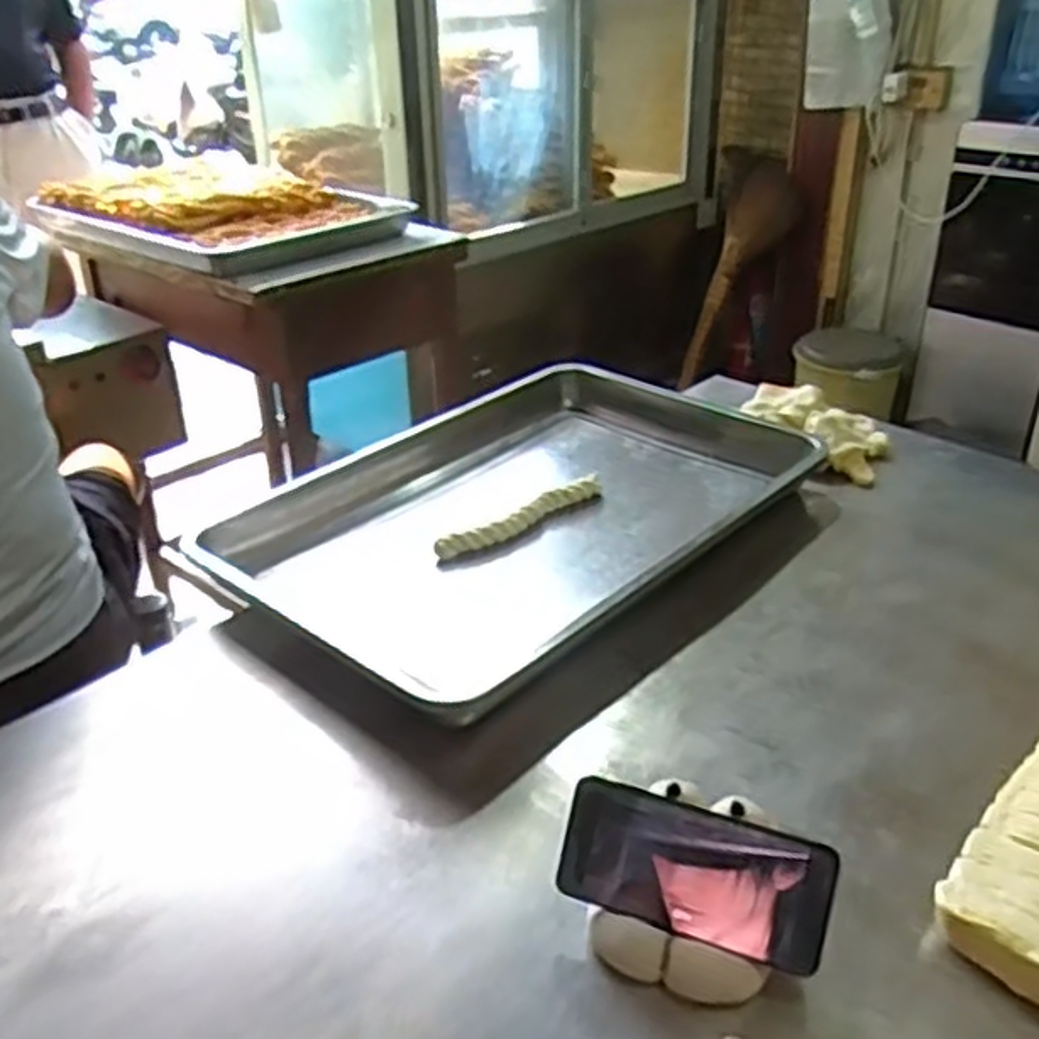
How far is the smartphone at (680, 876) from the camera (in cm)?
61.3
